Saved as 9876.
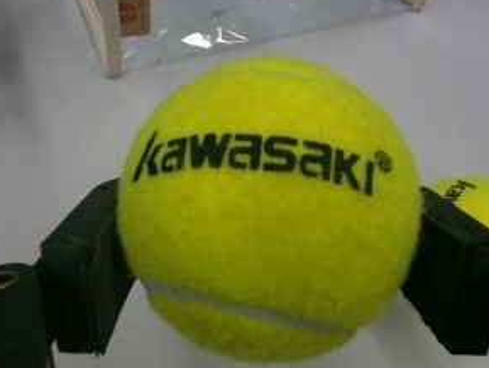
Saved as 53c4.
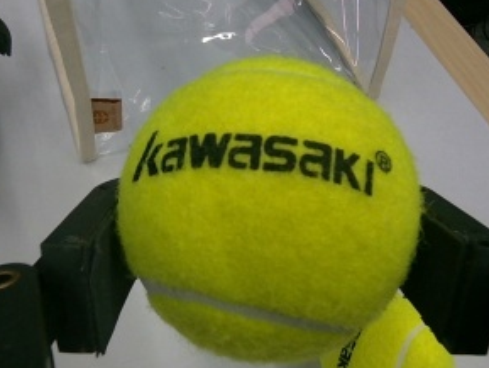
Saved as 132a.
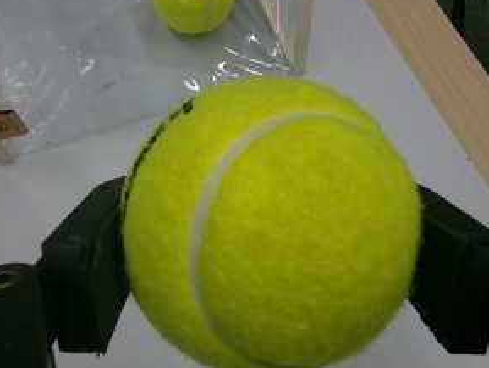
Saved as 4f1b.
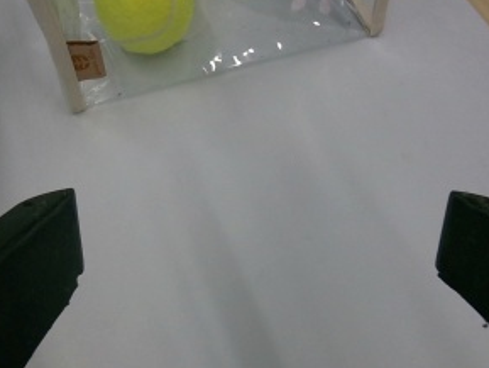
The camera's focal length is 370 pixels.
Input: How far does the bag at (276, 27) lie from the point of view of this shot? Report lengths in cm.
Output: From the lens, the bag at (276, 27) is about 29.8 cm away.
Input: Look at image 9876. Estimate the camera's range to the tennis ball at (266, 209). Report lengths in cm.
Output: The tennis ball at (266, 209) lies at roughly 5.8 cm from the camera.
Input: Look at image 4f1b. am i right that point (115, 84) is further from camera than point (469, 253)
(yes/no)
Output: Yes.
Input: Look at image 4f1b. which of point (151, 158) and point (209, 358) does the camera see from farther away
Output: Of the two, point (151, 158) and point (209, 358), the farther is point (151, 158).
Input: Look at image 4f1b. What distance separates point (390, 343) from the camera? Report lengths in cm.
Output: The depth of point (390, 343) is 21.7 cm.
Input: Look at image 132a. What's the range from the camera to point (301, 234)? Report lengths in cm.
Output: Point (301, 234) sits 6.1 cm from the camera.
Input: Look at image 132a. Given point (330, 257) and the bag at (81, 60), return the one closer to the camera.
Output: Between point (330, 257) and the bag at (81, 60), the one more in the foreground is point (330, 257).
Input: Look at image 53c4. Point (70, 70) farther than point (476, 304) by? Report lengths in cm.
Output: Measured from the camera, point (70, 70) sits behind point (476, 304) by 10.7 cm.
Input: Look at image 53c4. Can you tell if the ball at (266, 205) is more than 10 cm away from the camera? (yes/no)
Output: No.
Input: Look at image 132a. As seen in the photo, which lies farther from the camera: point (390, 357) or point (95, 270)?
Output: For point (390, 357) versus point (95, 270), the deeper object is point (390, 357).
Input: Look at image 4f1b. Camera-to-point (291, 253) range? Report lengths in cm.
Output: Point (291, 253) sits 23.0 cm from the camera.
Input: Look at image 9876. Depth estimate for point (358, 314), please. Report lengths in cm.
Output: From where the picture was taken, point (358, 314) is about 6.4 cm away.
